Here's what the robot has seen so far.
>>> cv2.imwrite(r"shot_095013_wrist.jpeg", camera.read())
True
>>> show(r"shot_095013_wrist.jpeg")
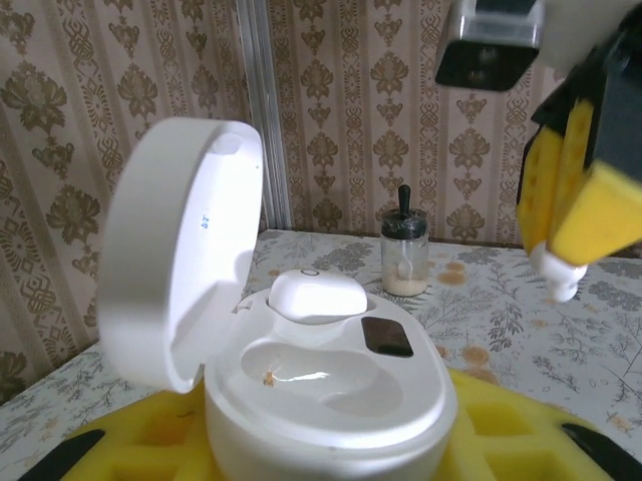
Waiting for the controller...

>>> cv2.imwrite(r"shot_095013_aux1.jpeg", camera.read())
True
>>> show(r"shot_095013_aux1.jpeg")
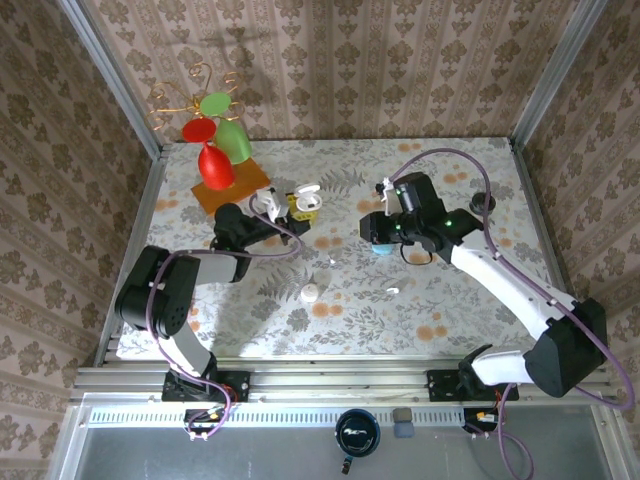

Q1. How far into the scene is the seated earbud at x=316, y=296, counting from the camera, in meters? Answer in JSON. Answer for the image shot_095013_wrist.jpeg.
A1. {"result_m": 0.078}

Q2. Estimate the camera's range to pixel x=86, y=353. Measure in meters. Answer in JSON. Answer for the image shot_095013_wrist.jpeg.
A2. {"result_m": 0.475}

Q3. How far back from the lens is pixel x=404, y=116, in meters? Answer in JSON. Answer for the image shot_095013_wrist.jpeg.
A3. {"result_m": 0.704}

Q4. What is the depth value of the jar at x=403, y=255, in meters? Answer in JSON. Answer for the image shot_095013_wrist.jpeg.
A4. {"result_m": 0.521}

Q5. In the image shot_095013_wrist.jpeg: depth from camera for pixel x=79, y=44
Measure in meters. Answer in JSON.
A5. {"result_m": 0.464}

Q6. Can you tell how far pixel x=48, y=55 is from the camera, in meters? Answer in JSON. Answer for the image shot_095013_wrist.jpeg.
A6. {"result_m": 0.434}

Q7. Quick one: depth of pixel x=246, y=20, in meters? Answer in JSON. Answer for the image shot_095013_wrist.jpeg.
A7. {"result_m": 0.727}

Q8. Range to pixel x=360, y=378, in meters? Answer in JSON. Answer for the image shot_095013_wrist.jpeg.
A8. {"result_m": 0.060}

